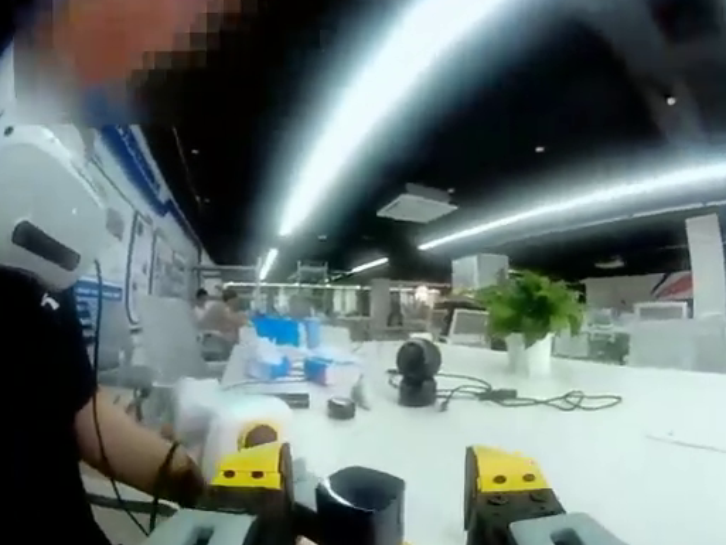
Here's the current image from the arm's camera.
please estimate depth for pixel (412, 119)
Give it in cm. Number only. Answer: 247.0
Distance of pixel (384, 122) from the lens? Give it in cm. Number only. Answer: 255.5
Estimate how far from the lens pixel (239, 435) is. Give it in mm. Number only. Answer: 140
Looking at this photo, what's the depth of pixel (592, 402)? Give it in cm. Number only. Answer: 43.8
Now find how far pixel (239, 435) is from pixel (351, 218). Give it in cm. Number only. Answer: 483.6
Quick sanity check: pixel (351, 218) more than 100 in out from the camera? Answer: yes
